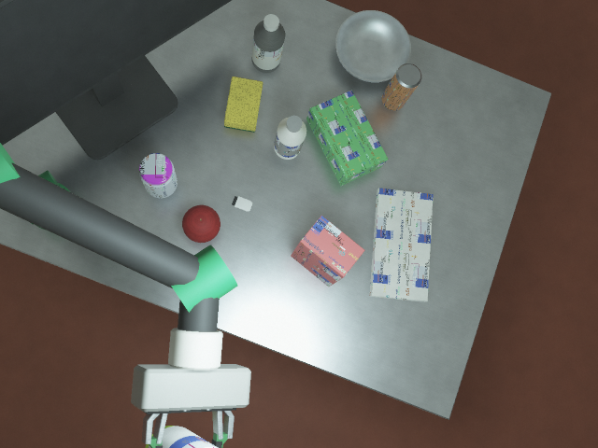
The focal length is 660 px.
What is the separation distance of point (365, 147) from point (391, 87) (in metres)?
0.137

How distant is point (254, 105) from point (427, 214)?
0.428 m

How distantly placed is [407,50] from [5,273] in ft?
4.147

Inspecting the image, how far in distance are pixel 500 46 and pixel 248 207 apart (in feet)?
4.123

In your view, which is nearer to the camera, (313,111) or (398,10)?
(313,111)

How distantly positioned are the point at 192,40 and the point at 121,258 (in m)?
0.726

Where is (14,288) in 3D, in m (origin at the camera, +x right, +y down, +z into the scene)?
(-0.804, 0.183, 1.869)

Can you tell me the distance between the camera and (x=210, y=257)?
3.012ft

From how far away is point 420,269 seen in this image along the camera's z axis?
4.488 ft

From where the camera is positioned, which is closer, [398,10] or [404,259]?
[404,259]

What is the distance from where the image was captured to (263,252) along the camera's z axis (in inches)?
53.52

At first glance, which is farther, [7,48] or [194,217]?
[194,217]

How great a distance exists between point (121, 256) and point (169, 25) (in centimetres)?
56.5

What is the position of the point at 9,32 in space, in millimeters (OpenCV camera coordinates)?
(-413, -274, 944)

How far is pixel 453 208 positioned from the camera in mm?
1423

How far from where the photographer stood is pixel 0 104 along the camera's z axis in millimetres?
1089

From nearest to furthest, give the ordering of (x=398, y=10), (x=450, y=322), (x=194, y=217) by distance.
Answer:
1. (x=194, y=217)
2. (x=450, y=322)
3. (x=398, y=10)

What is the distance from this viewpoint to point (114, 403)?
72.39 inches

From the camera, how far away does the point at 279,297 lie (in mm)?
1345

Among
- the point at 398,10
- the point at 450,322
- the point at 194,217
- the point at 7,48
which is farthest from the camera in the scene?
the point at 398,10

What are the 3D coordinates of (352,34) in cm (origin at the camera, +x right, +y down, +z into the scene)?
(11.9, -42.1, 146.5)

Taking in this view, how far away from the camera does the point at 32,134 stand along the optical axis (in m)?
1.354

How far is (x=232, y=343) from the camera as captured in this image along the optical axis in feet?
6.251
